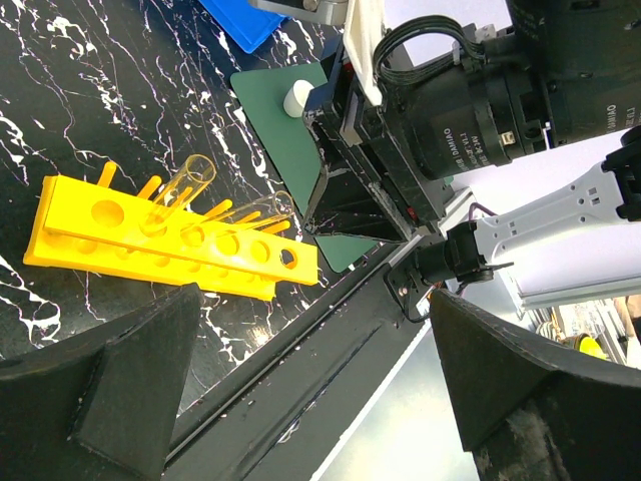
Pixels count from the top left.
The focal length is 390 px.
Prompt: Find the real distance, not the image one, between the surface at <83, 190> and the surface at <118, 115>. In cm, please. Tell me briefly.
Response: The distance of the surface at <83, 190> from the surface at <118, 115> is about 16.3 centimeters.

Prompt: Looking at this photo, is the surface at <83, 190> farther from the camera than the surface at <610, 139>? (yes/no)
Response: No.

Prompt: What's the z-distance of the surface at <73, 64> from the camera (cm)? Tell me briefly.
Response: Relative to the camera, the surface at <73, 64> sits at a depth of 38.0 centimeters.

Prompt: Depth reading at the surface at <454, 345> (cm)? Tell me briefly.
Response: Measured from the camera, the surface at <454, 345> is 12.3 centimeters away.

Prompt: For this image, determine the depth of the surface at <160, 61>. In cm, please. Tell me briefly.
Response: Measured from the camera, the surface at <160, 61> is 44.6 centimeters away.

